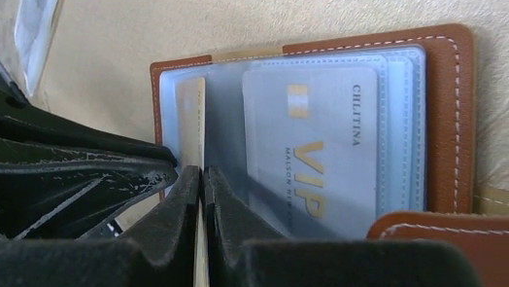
### In this picture, how far from the camera is the white VIP card at [311, 117] in centimetres?
12.1 cm

### Side of the white VIP card at [311, 117] with respect to the end effector: left or right?
right

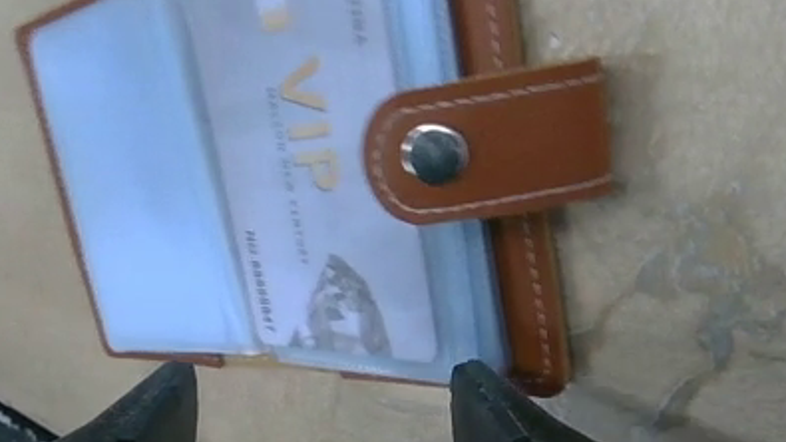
### In this picture, how far from the camera is the card holder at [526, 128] in centimetres?
11.9 cm

### Side of the card holder with respect to the end effector: left or right?
right

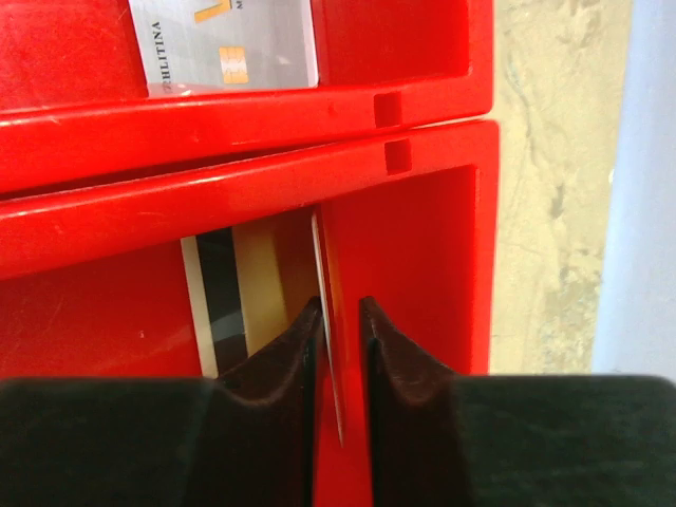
### In this picture, how far from the camera is the silver VIP card in centimetres?
13.2 cm

### Side of the silver VIP card with respect to the end effector: left or right?
left

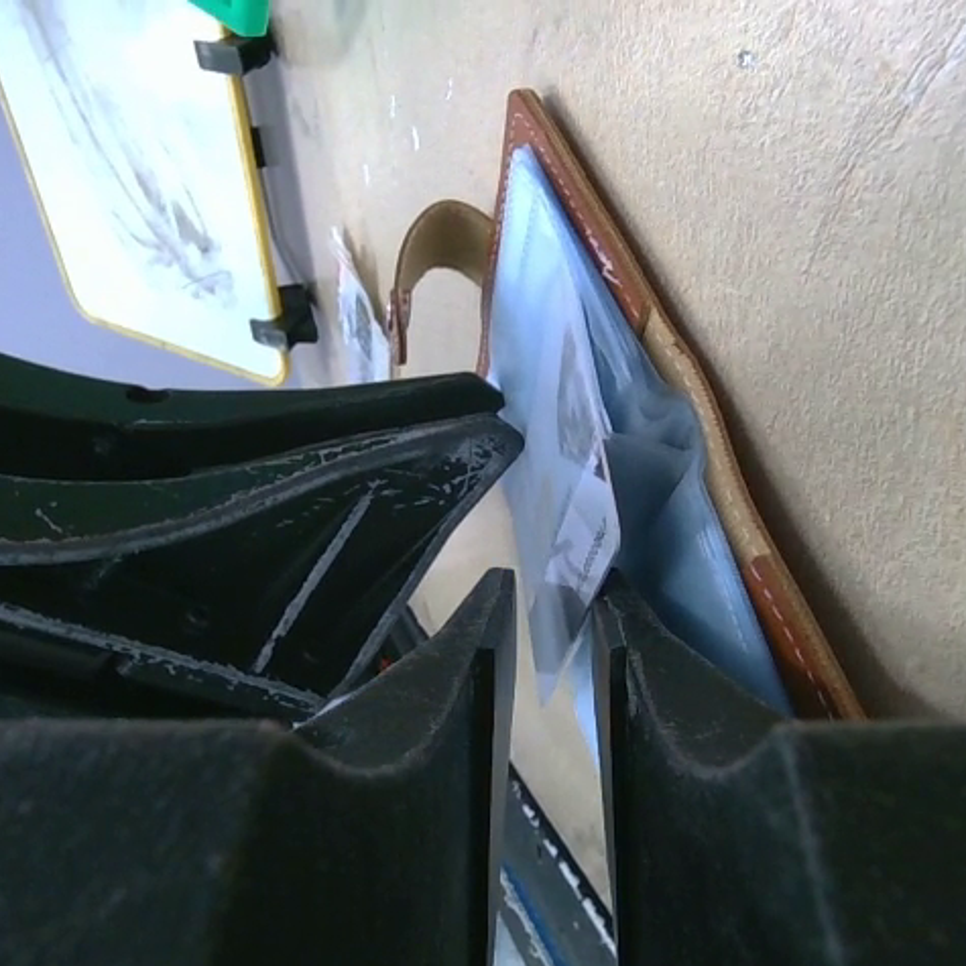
### In this picture, how far from the camera is the strap in centimetres?
18.7 cm

### Side of the strap with respect to the end effector: left or right?
left

